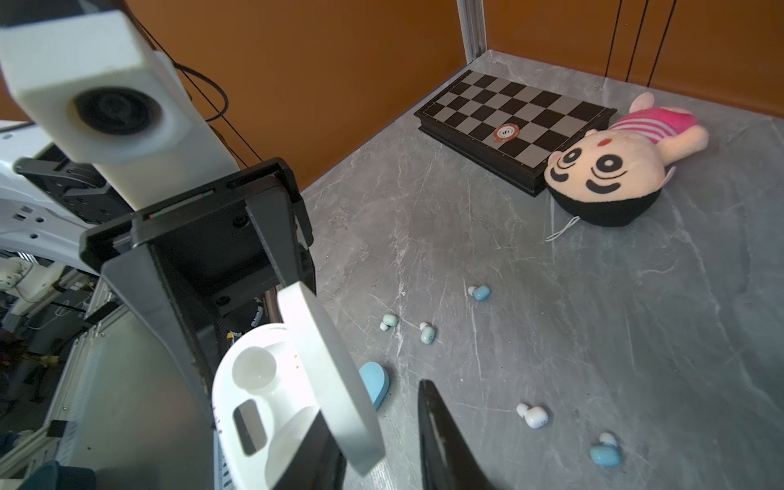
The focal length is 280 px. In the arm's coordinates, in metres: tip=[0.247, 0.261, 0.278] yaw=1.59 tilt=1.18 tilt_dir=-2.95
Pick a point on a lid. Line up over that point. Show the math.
Lid: pixel (333, 375)
Spot straight below the gripper: (380, 393)
Gap right in the picture ≈ 0.001 m
Gap up in the picture ≈ -0.001 m
Picture right, in the arm's axes = (cos(yaw), sin(yaw)) = (cos(1.59), sin(1.59)) = (-0.019, 1.000)
Picture up, in the arm's axes = (-sin(yaw), cos(yaw)) = (-1.000, -0.019)
Move = gap right × picture right + gap up × picture up = 0.001 × (-0.019, 1.000) + (-0.001) × (-1.000, -0.019) = (0.001, 0.001) m
Goal = tip + move = (0.247, 0.261) + (0.001, 0.001) = (0.248, 0.262) m
Distance to move = √(0.001² + 0.001²) = 0.001 m
Already lined up (within 0.02 m)? 0.001 < 0.02, so yes
